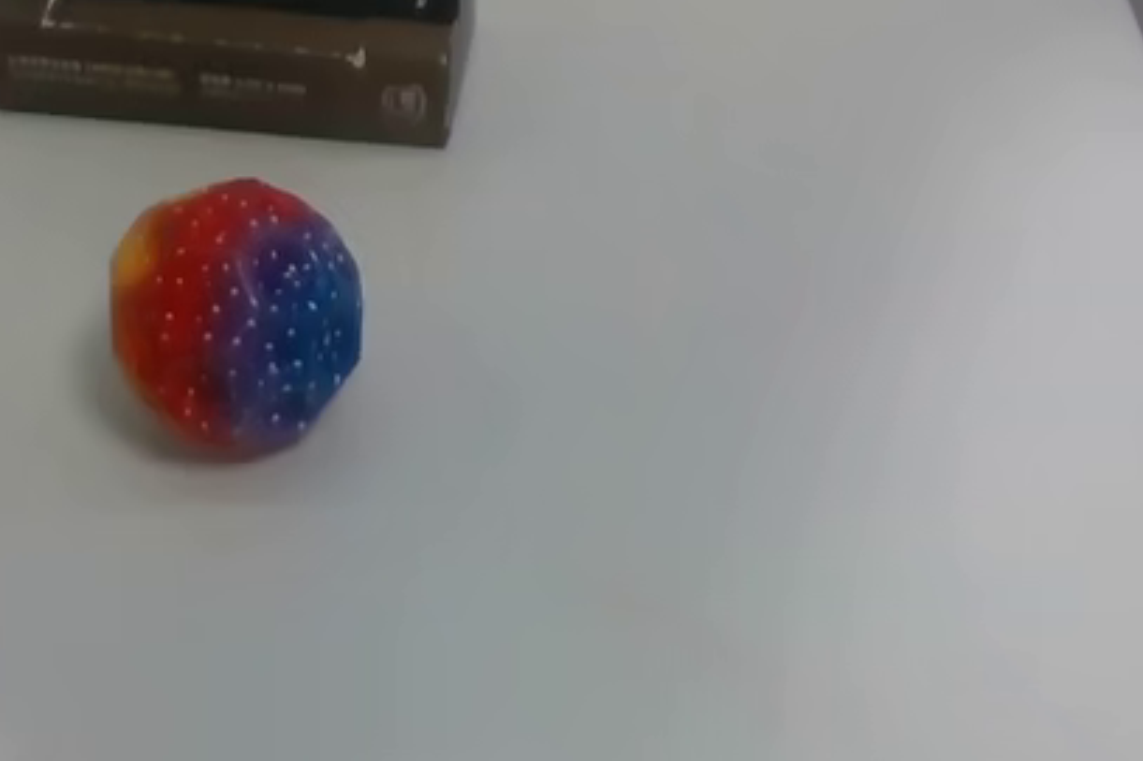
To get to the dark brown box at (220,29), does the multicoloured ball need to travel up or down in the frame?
up

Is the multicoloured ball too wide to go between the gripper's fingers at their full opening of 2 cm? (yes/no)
yes

